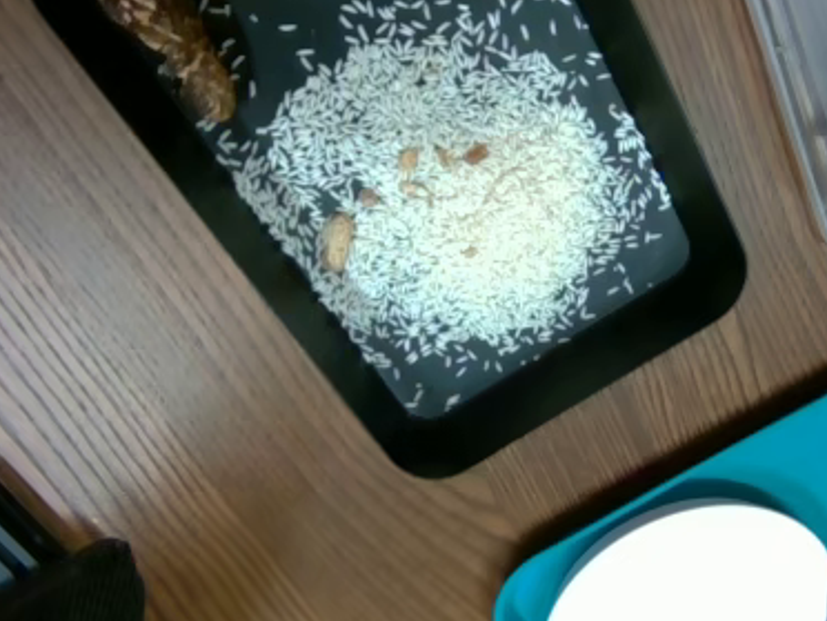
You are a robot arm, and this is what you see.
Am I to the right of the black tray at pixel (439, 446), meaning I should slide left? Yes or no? Yes
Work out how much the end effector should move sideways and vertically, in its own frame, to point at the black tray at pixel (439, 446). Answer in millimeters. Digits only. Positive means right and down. (-26, 143)
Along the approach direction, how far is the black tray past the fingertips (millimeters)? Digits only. 230
